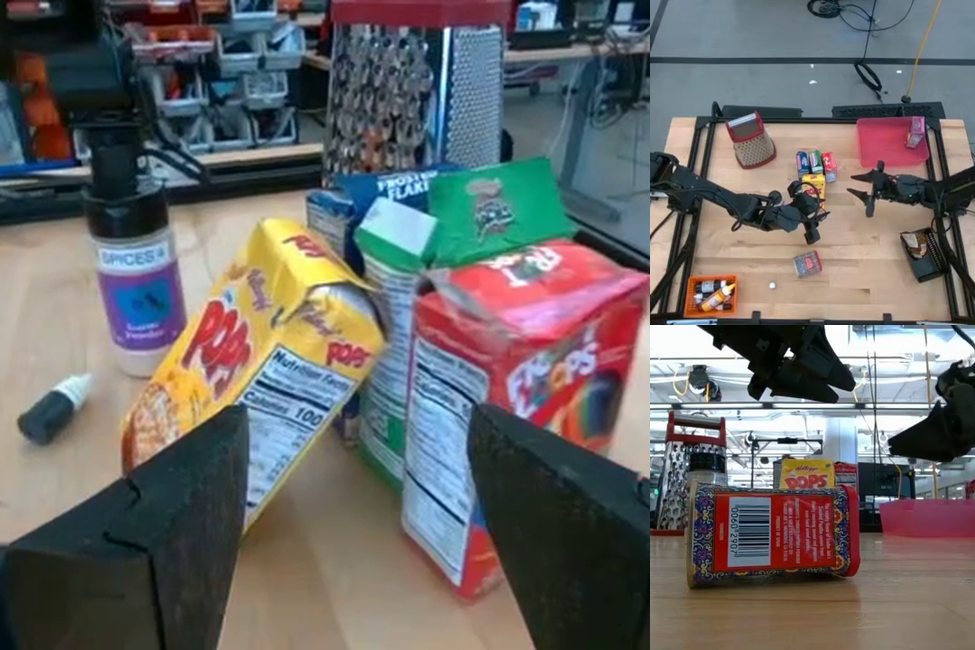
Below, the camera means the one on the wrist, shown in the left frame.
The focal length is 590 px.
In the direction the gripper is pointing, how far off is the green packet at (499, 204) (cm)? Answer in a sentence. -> Along the tool axis, the green packet at (499, 204) sits beyond the tool tip by 12.1 centimetres.
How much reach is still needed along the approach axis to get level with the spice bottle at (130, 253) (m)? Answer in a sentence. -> The approach depth from the fingertips to the spice bottle at (130, 253) is about 0.207 metres.
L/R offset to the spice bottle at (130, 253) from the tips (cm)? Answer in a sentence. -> Measured sideways from the fingers, the position of the spice bottle at (130, 253) is 10.1 centimetres to the left.
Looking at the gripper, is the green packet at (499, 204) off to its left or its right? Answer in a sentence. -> Relative to the end effector, the green packet at (499, 204) falls on the right.
